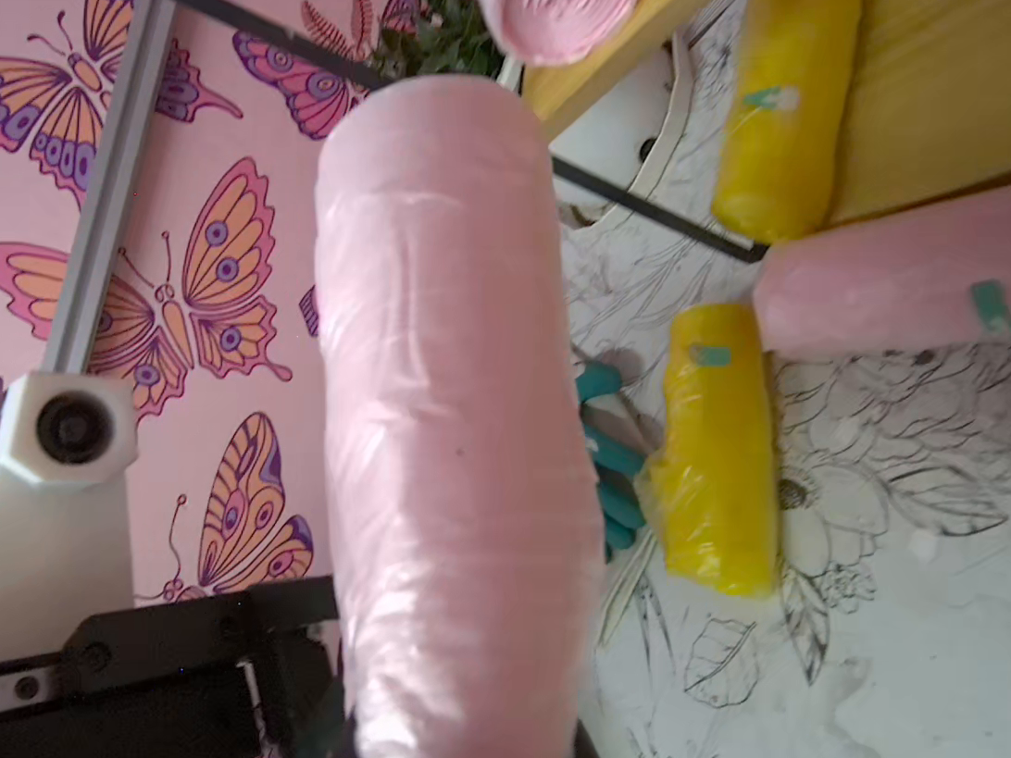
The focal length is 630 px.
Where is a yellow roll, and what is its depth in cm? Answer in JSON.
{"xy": [804, 9], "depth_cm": 31.2}
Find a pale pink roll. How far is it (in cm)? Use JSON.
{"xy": [458, 468], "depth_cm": 8.0}
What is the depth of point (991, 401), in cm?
24.7
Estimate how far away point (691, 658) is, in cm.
34.8
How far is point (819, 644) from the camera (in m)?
0.285
